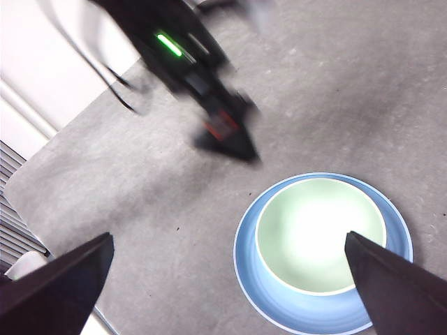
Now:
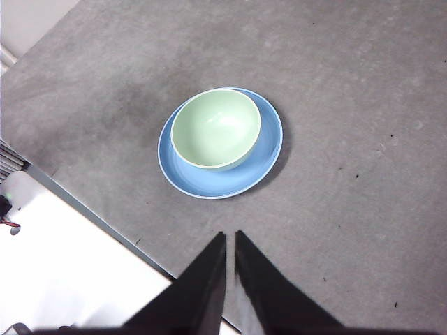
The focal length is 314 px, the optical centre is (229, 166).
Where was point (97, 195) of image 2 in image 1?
hidden
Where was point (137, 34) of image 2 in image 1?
[160, 111]
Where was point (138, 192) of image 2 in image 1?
[143, 281]
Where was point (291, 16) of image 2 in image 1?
[314, 84]
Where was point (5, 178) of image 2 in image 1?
[16, 260]
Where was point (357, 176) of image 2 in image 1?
hidden
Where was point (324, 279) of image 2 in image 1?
out of view
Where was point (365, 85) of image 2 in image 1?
[405, 153]
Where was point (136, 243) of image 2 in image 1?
out of view
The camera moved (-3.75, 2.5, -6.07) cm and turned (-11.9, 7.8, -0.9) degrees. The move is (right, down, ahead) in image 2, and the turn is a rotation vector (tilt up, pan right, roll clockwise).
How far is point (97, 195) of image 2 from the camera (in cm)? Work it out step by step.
Match in image 1: hidden, so can't triangulate
Estimated depth ~ 52.1 cm
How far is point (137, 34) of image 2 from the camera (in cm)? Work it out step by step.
Match in image 1: (160, 111)
Lens distortion: small
Without the rotation = (160, 111) rotated by (11.9, -7.8, 0.9) degrees = (109, 35)
Shift in x = 109 - 137 = -28 px
Pixels from centre = 109 - 229 = -120 px
Depth = (focal length * move right - pixels from centre * move ahead) / shift = (314 * (-3.75) - (-120) * (-6.07)) / (-28) = (-1177.5 - 728.4) / (-28) = -1905.9 / (-28) = 68.1 cm
